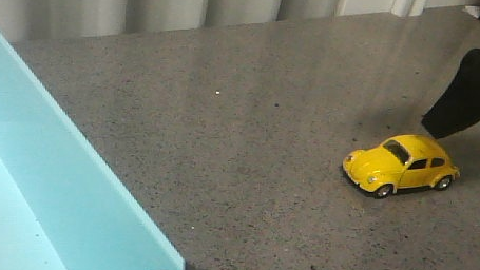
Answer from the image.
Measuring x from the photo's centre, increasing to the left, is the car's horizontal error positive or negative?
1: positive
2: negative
2
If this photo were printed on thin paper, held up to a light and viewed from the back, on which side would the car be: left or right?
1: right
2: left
2
